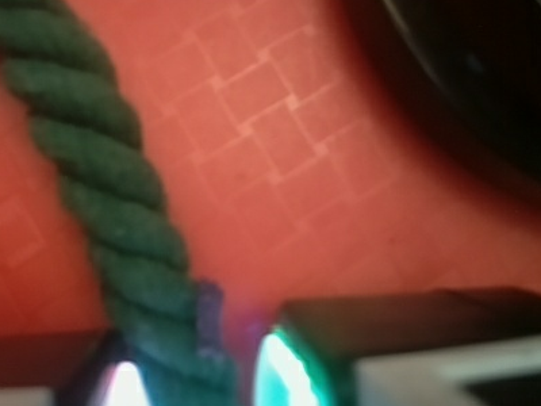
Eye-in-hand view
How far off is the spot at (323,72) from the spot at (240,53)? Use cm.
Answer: 1.5 cm
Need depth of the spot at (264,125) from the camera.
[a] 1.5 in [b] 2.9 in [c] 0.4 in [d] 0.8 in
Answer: [b]
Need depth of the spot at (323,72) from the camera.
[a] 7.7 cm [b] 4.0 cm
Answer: [a]
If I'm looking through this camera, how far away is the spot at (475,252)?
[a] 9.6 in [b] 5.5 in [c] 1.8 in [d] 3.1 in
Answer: [d]
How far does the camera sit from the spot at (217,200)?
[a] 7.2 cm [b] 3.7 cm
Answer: [a]
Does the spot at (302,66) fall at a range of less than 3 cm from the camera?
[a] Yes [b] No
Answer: [b]
